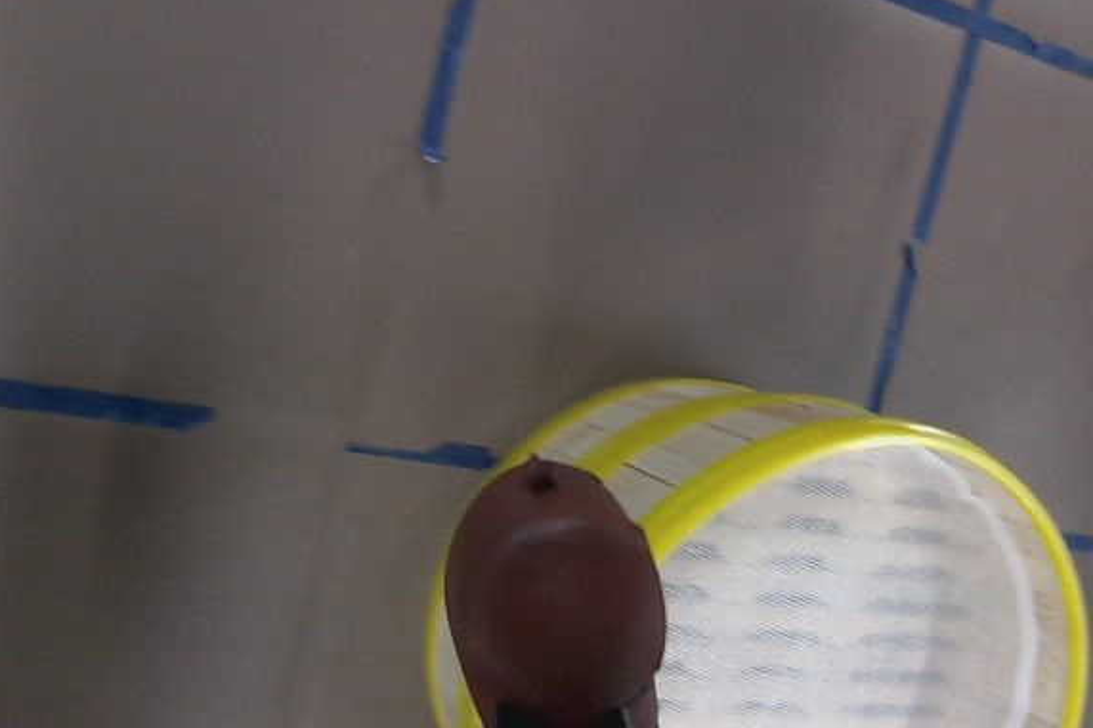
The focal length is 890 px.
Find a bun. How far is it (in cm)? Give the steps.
Position in the image: (557, 606)
Opposite edges: (474, 697), (664, 621)
Size in pixels = sqrt((664 - 474)^2 + (697 - 621)^2) = 205 px
True size: about 3.1 cm
Distance from the camera = focal length * true size / size in pixels = 890 * 3.1 / 205 = 13.5 cm
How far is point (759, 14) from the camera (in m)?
0.38
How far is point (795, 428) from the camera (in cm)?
27.8
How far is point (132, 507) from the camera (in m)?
0.33
